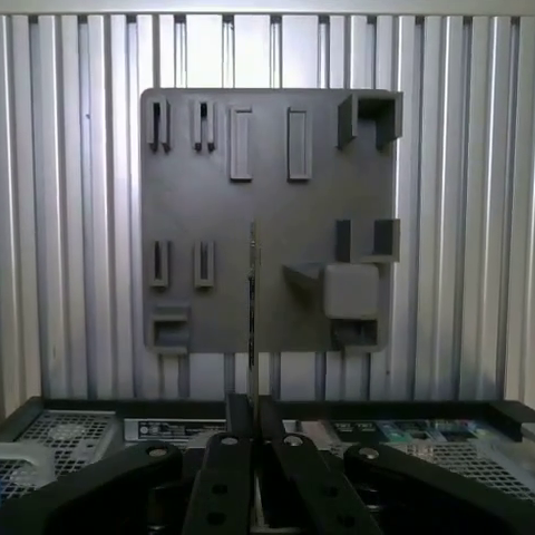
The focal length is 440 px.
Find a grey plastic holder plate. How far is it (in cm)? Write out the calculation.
Pixel: (297, 162)
Edges: (270, 90), (270, 350)
Span in pixels = 350 − 90 = 260 px
Actual span ≈ 21.4 cm
Distance from the camera = focal length × actual span ÷ span in pixels = 440 × 21.4 ÷ 260 = 36.2 cm
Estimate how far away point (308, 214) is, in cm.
36.2
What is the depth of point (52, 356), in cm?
37.4
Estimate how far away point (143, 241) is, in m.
0.361
